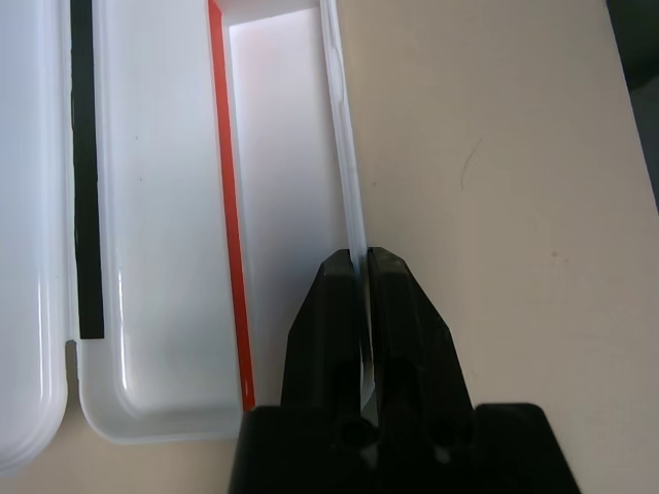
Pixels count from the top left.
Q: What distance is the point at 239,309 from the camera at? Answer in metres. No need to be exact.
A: Maybe 0.13 metres.
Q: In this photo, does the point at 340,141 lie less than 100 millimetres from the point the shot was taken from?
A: No
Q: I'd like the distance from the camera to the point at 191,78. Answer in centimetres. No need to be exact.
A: It's 14 centimetres away.
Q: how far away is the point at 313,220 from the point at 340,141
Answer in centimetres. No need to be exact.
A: Roughly 3 centimetres in a straight line.
